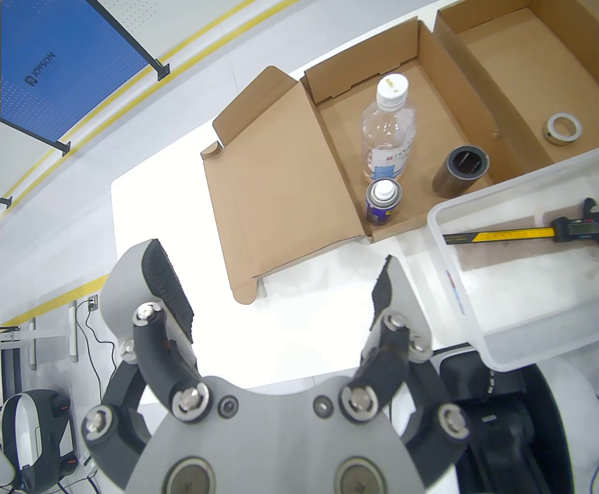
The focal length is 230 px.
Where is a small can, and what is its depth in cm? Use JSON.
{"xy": [383, 194], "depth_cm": 28.0}
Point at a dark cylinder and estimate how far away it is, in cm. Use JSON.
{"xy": [464, 165], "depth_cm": 30.0}
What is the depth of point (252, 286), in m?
0.408
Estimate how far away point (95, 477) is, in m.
1.451
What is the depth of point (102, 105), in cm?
209.8
